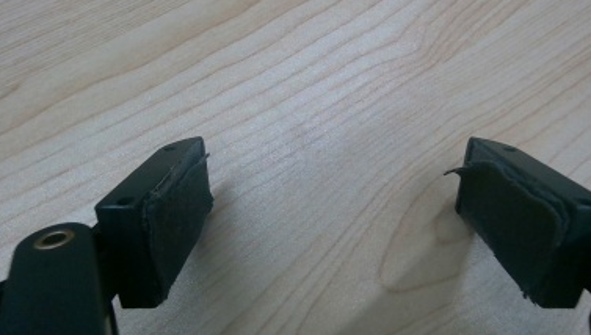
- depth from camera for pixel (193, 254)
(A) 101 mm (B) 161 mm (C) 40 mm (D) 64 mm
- A
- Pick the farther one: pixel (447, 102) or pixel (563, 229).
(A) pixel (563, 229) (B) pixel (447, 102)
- B
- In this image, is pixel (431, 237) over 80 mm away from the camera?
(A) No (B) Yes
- B
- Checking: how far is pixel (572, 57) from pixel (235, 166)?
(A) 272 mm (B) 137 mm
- B
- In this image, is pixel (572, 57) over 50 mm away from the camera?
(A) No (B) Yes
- B
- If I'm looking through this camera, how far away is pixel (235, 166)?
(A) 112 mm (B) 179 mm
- A
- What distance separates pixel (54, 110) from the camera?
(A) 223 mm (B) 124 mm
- B
